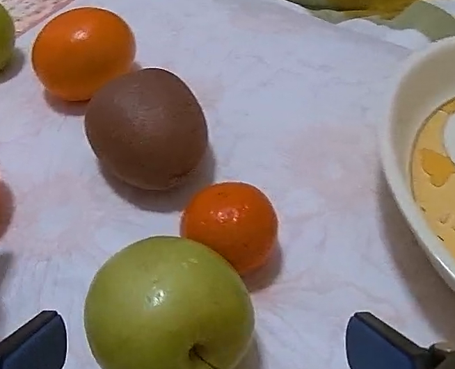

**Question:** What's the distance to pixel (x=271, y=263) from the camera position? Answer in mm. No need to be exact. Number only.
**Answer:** 208

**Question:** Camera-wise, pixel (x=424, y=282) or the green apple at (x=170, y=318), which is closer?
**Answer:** green apple at (x=170, y=318)

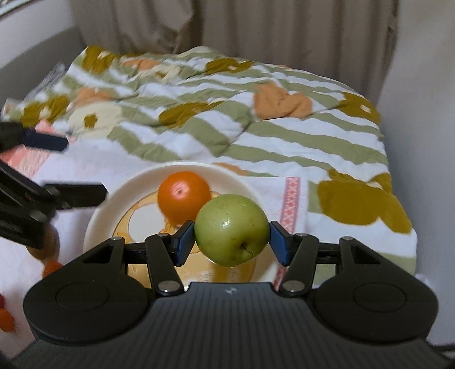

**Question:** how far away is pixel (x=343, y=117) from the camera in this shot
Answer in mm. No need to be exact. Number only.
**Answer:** 675

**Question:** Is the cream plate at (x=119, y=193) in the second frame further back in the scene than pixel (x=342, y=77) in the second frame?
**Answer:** nope

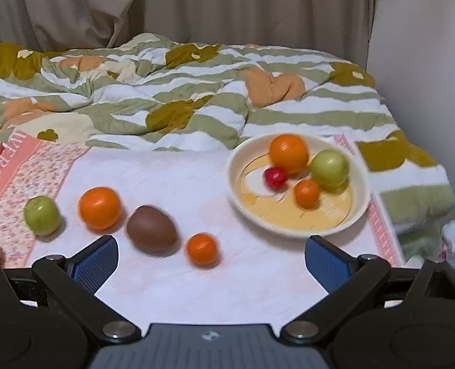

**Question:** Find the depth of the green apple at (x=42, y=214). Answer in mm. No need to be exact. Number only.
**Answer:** 344

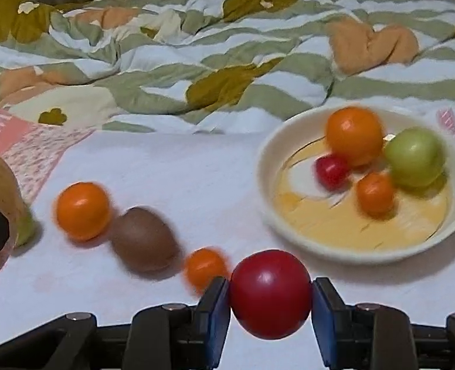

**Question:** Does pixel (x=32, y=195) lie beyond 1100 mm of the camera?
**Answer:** nope

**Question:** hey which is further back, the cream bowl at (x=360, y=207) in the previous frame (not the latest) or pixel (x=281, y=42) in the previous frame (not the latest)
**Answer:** pixel (x=281, y=42) in the previous frame (not the latest)

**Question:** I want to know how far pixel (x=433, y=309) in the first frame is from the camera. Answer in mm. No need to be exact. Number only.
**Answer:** 189

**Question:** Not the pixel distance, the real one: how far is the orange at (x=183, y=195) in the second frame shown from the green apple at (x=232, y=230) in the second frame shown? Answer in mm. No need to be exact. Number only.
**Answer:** 96

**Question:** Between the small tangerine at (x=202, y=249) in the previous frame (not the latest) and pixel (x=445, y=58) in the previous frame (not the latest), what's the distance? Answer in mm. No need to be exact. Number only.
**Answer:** 940

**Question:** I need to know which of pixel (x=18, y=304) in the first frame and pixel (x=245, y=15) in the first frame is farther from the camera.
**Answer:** pixel (x=245, y=15) in the first frame

